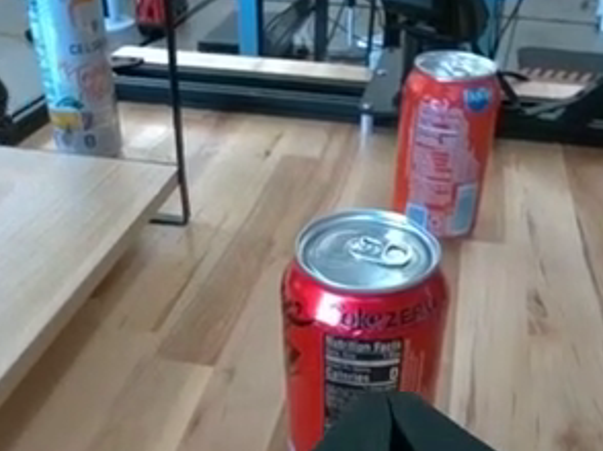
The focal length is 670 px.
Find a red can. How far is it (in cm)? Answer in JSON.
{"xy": [366, 322], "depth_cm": 23.2}
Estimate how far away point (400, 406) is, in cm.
9.8
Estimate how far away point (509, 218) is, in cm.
52.6
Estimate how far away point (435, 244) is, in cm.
25.2
